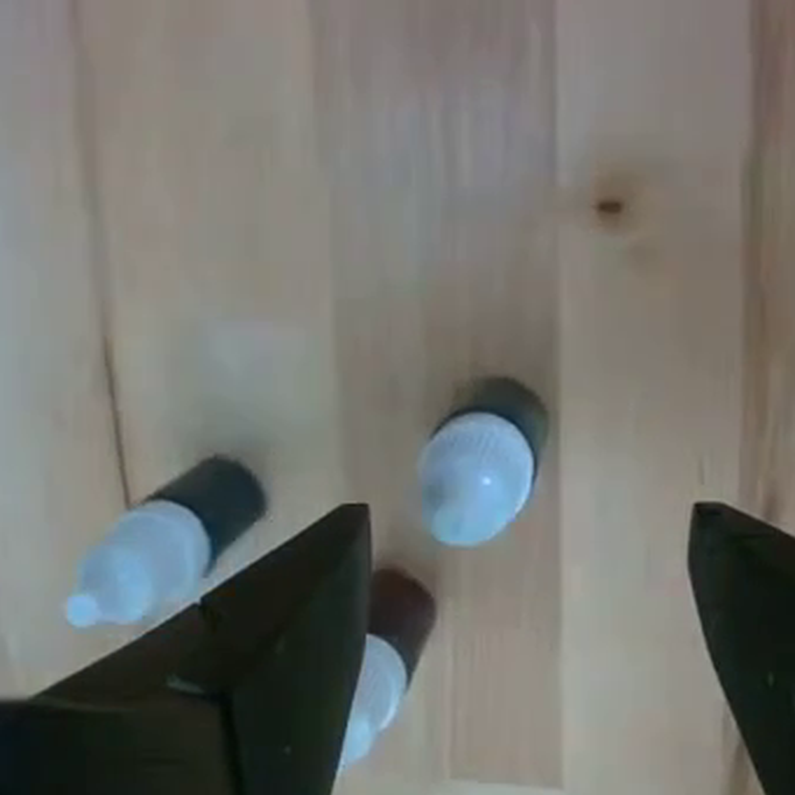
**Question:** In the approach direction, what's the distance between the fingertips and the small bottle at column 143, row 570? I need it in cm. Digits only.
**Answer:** 1

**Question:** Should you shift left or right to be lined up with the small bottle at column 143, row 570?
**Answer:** left

